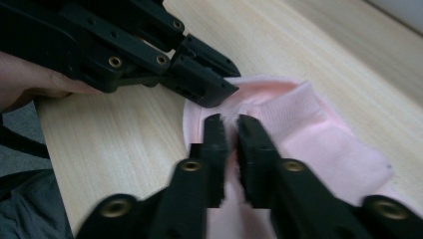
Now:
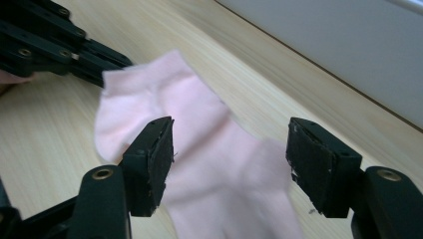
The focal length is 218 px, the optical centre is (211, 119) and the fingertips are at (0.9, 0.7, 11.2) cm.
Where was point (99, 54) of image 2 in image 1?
[199, 57]
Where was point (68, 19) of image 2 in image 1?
[161, 4]
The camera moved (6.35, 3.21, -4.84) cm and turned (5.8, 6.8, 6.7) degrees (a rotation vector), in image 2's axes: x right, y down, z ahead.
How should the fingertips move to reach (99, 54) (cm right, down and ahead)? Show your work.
In image 1: (199, 57)
Lens distortion: small
With the camera's turn undone = (199, 57) rotated by (-5.8, -6.8, -6.7) degrees = (168, 83)
Shift in x = 168 - 99 = 69 px
Pixels from centre = 168 - 211 = -43 px
Depth = (focal length * move right - pixels from centre * move ahead) / shift = (218 * 6.35 - (-43) * (-4.84)) / 69 = (1384.3 - 208.12) / 69 = 1176.18 / 69 = 17.0 cm
Right of the camera = (x - centre x) * depth / focal length = (99 - 211) * 17.0 / 218 = -8.7 cm
Down from the camera = (y - centre y) * depth / focal length = (54 - 119) * 17.0 / 218 = -5.1 cm
Offset = (right, down, depth) - fingertips = (-8.7, -5.1, 17.0) - (0.9, 0.7, 11.2) = (-9.6, -5.8, 5.8) cm
Between the fingers? no
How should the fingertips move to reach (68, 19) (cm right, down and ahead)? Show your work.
In image 1: (161, 4)
Lens distortion: small
With the camera's turn undone = (161, 4) rotated by (-5.8, -6.8, -6.7) degrees = (124, 35)
Shift in x = 124 - 68 = 56 px
Pixels from centre = 124 - 211 = -87 px
Depth = (focal length * move right - pixels from centre * move ahead) / shift = (218 * 6.35 - (-87) * (-4.84)) / 56 = (1384.3 - 421.08) / 56 = 963.22 / 56 = 17.2 cm
Right of the camera ~ -11.5 cm
Down from the camera ~ -8.0 cm
Offset = (right, down, depth) - fingertips = (-11.5, -8.0, 17.2) - (0.9, 0.7, 11.2) = (-12.4, -8.7, 6.0) cm
Between the fingers? no
